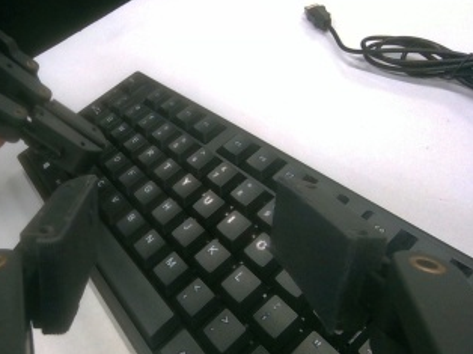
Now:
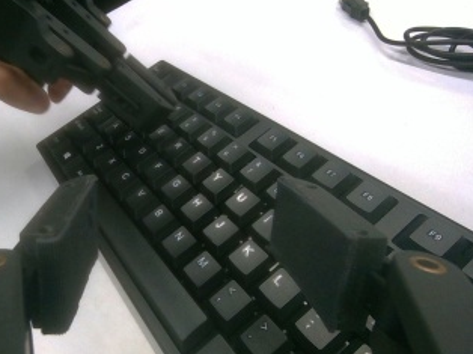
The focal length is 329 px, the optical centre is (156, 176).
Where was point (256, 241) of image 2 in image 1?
[220, 241]
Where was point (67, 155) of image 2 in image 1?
[46, 165]
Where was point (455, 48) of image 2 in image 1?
[406, 56]
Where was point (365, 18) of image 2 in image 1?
[327, 28]
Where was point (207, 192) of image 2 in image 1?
[176, 196]
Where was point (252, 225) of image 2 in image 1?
[216, 226]
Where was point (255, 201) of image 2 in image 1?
[220, 203]
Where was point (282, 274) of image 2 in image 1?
[243, 271]
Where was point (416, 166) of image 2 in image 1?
[370, 166]
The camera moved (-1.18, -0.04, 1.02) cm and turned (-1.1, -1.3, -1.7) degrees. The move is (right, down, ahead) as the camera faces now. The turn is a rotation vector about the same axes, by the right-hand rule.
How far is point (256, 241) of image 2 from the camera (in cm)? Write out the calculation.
Match in image 1: (220, 241)
Lens distortion: small
Without the rotation = (220, 241) rotated by (1.1, 1.3, 1.7) degrees = (226, 237)
Shift in x = 226 - 256 = -30 px
Pixels from centre = 226 - 156 = 70 px
Depth = (focal length * move right - pixels from centre * move ahead) / shift = (329 * (-1.18) - 70 * 1.02) / (-30) = (-388.22 - 71.4) / (-30) = -459.62 / (-30) = 15.3 cm
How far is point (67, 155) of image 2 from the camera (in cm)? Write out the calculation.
Match in image 1: (46, 165)
Lens distortion: small
Without the rotation = (46, 165) rotated by (1.1, 1.3, 1.7) degrees = (55, 156)
Shift in x = 55 - 67 = -12 px
Pixels from centre = 55 - 156 = -101 px
Depth = (focal length * move right - pixels from centre * move ahead) / shift = (329 * (-1.18) - (-101) * 1.02) / (-12) = (-388.22 - (-103.02)) / (-12) = -285.2 / (-12) = 23.8 cm
